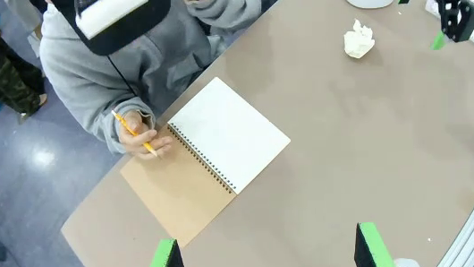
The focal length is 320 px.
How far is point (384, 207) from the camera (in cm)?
52.3
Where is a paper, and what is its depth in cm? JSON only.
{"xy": [359, 42], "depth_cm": 61.8}
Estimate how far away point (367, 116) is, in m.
0.580
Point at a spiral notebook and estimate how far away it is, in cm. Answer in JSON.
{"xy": [225, 144], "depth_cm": 61.0}
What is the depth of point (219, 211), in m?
0.572
